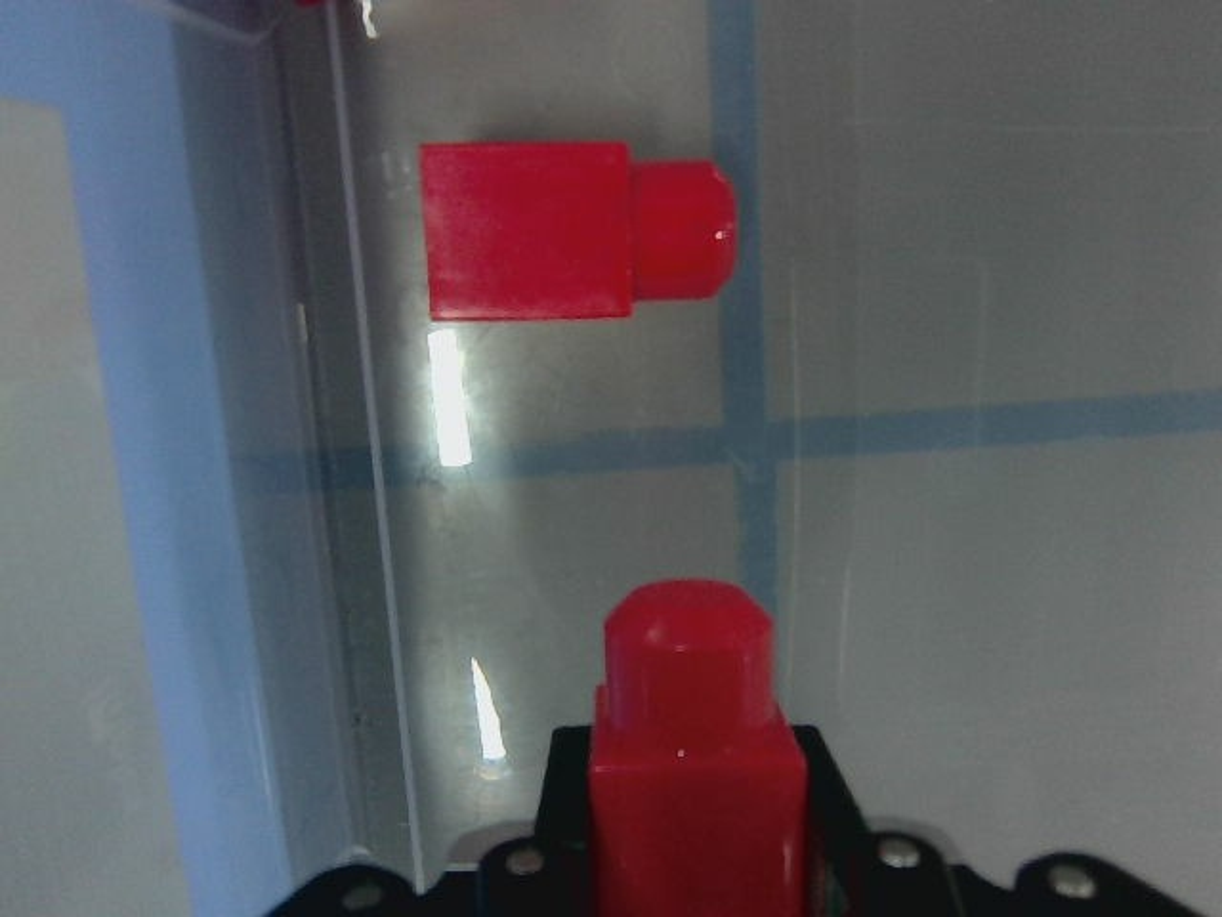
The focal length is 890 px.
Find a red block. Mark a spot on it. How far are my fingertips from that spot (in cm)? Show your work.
Where the fingertips would meet: at (684, 779), depth ≈ 16.0 cm
Red block: at (697, 765), depth ≈ 12.4 cm
Ahead = object depth - fingertip depth = 12.4 - 16.0 = -3.6 cm
Right of the fingertips ≈ -0.1 cm
Down from the fingertips ≈ -1.5 cm
Straight-line distance = sqrt(ahead^2 + right^2 + down^2) = sqrt((-3.6)^2 + (-0.1)^2 + (-1.5)^2) = 3.9 cm
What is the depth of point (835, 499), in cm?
21.2
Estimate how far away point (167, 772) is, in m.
0.15
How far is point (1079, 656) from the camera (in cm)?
22.4
